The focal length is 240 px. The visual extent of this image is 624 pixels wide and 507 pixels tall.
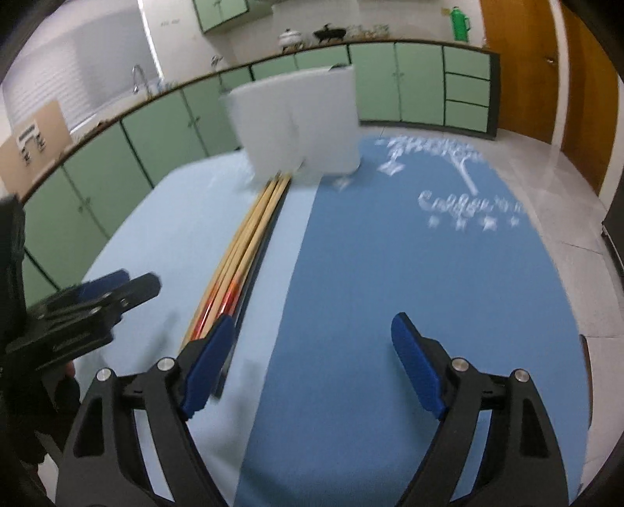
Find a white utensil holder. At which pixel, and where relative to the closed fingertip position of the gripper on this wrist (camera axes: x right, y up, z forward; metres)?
(300,124), offset (-0.014, 0.177, 0.101)

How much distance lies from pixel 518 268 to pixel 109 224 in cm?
158.5

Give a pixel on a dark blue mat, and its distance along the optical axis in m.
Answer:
[429, 273], 0.152 m

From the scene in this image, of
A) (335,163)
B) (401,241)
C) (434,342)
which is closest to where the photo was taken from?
(434,342)

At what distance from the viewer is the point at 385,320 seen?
0.137m

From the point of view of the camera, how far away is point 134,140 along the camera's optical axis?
3.284 feet

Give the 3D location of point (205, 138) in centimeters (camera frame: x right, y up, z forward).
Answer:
(-78.1, 85.3, 147.5)

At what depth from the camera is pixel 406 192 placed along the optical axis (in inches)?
8.56

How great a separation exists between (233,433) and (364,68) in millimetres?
2076

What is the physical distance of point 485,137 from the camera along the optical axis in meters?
1.389

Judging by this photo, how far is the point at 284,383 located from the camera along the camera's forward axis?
0.400ft

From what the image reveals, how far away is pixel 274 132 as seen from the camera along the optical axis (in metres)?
0.241

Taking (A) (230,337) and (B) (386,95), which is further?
(B) (386,95)

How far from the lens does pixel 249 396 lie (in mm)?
119

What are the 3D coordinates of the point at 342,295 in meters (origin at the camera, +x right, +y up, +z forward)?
(0.020, -0.027, 0.155)

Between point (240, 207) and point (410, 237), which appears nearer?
point (410, 237)

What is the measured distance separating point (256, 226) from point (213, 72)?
1940mm

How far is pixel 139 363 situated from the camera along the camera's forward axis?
14.1 cm

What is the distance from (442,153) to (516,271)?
200mm
